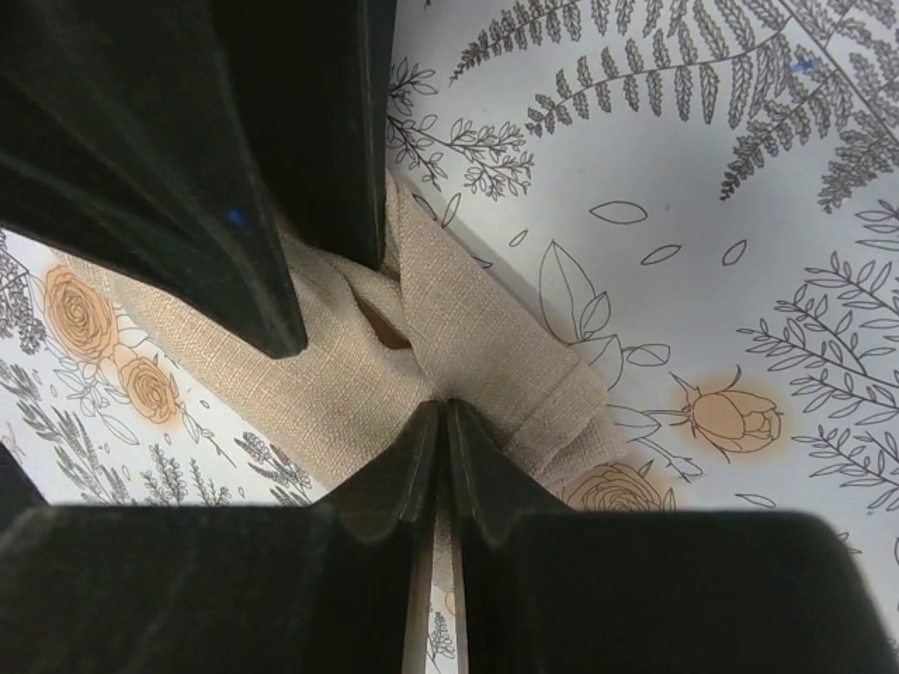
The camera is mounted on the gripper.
To line the gripper up with the cloth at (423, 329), it needs to move 5 millimeters left.
Along the gripper's pointing direction, the cloth lies ahead of the fingertips by 8 millimeters.
